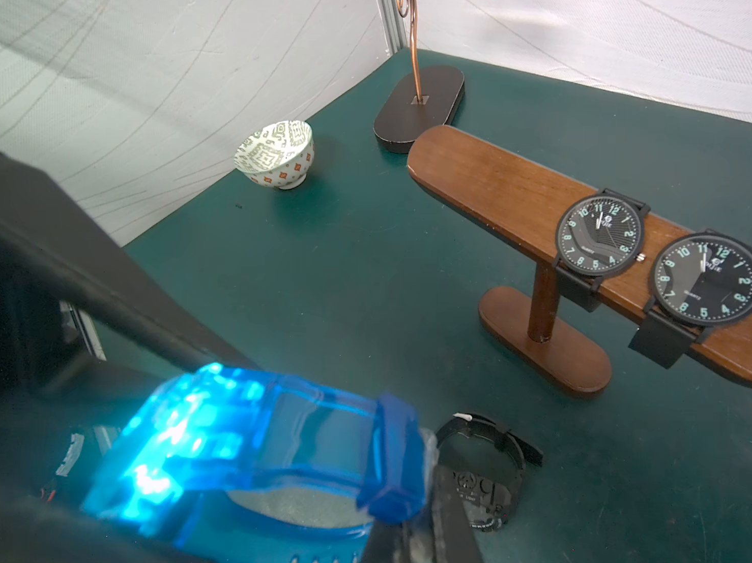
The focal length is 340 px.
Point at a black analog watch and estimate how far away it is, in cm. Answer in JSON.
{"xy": [602, 226], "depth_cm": 17.1}
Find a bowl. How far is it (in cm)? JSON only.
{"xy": [280, 171], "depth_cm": 46.9}
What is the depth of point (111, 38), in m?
0.448
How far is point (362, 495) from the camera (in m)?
0.069
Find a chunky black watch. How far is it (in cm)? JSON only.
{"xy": [497, 497], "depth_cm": 25.3}
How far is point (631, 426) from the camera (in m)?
0.267
